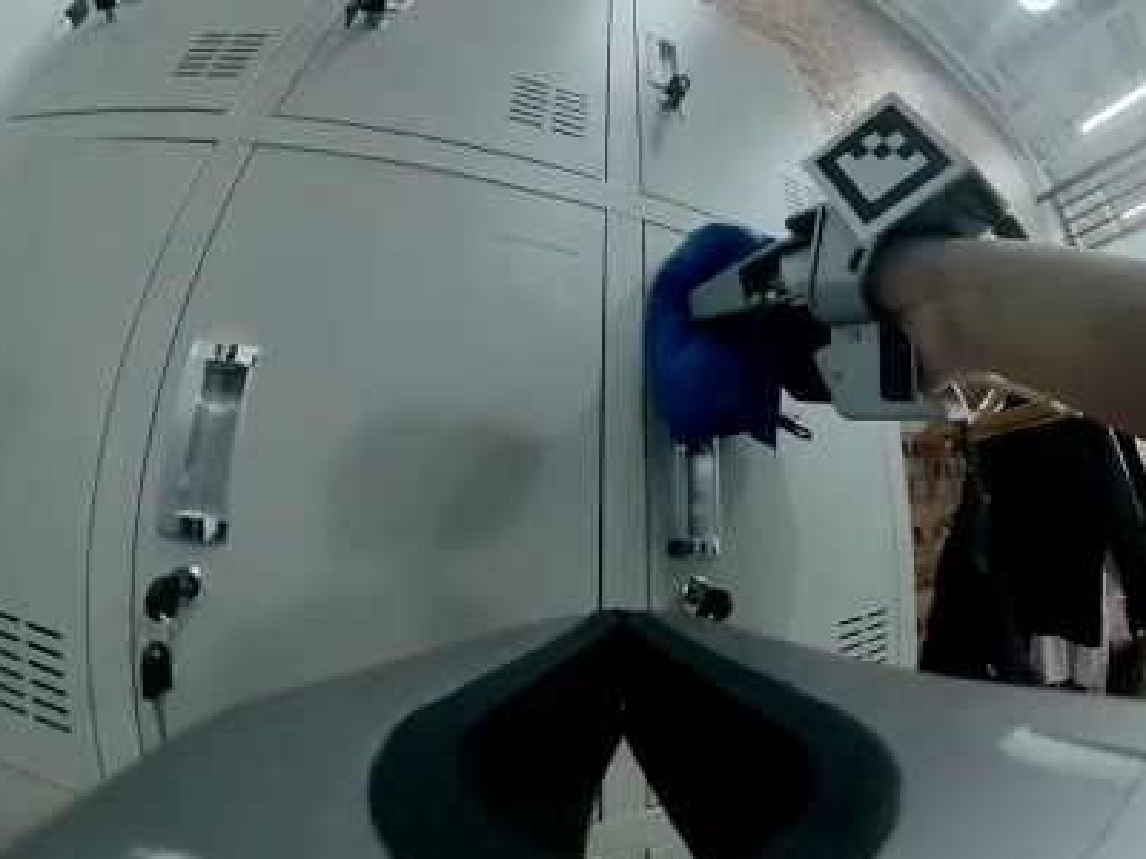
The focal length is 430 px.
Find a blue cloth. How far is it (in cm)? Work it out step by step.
Position in the image: (717, 379)
Endpoints: (648, 336), (777, 336)
Apparent size = 777 - 648 = 129 px
Actual size ≈ 8.4 cm
Depth = focal length · actual size / apparent size = 430 · 8.4 / 129 = 28.0 cm
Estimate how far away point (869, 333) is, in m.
0.20
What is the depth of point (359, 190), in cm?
24.1
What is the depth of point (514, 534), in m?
0.23
